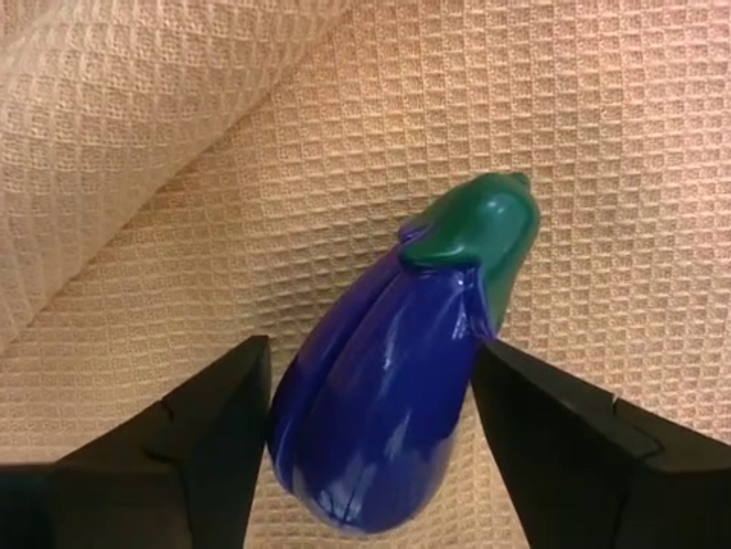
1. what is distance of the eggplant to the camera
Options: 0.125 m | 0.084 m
0.084 m
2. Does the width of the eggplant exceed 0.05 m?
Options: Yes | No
No
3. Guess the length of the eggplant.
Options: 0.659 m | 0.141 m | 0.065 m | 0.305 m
0.065 m
